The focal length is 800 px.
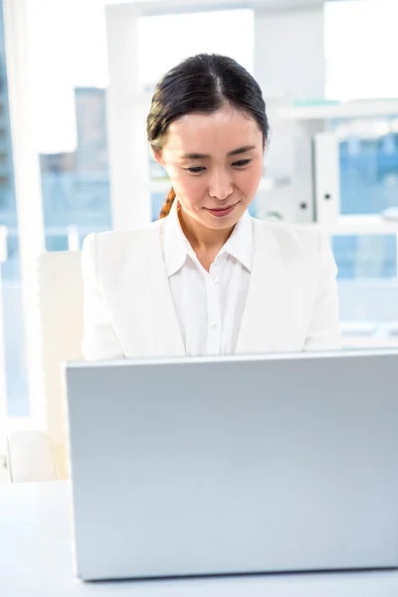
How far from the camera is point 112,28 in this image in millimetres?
2934

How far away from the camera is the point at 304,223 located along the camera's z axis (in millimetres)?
2922

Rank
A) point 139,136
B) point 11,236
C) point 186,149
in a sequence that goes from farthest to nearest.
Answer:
1. point 11,236
2. point 139,136
3. point 186,149

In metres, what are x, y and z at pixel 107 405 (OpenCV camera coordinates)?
(-0.09, 0.11, 0.82)

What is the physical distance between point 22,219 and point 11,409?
111 centimetres

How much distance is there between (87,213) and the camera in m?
4.50

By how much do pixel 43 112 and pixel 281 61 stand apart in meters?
1.04

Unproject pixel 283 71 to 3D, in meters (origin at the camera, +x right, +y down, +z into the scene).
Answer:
(0.31, -0.83, 2.91)

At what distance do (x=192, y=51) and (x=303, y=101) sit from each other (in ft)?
1.72

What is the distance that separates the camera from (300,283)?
1.45 metres

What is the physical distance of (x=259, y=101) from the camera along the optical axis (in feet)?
4.66

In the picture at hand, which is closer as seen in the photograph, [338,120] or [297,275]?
[297,275]

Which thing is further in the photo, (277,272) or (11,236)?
(11,236)

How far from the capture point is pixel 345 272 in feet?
12.1

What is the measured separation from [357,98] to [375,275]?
92cm

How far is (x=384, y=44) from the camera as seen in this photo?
281cm

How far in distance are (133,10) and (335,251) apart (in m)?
1.35

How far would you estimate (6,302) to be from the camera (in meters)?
5.15

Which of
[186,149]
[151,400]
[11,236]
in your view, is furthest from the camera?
[11,236]

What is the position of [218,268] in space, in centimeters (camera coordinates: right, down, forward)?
(4, -6, 148)

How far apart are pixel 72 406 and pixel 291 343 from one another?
676 mm

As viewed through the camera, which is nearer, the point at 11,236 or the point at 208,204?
the point at 208,204

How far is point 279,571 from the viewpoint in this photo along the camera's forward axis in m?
0.87
